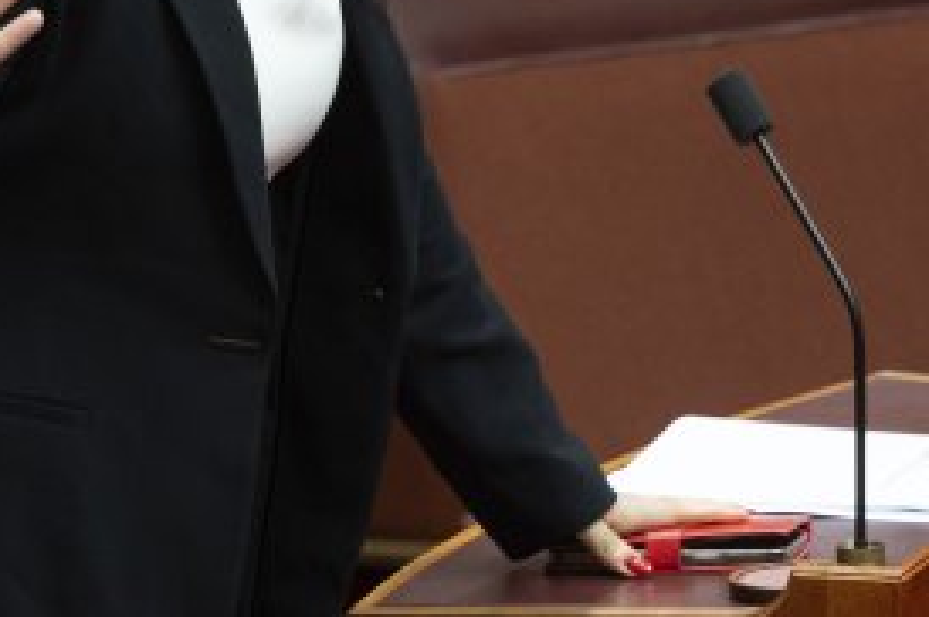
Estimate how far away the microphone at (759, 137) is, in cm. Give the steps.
Edge pixels: (740, 70), (881, 562)
True size parallel to the image plane ≈ 25.8 cm
Size in the image = √((881 - 740)² + (562 - 70)²) = 512 px
Focal length ≈ 21920 px
Depth = focal length × true size / size in the image = 21920 × 25.8 / 512 = 1104.6 cm
